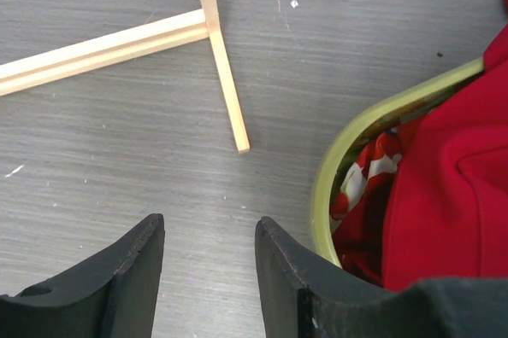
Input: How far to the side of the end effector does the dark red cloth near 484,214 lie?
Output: 13.5 centimetres to the right.
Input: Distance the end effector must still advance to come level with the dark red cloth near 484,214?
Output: 1.9 centimetres.
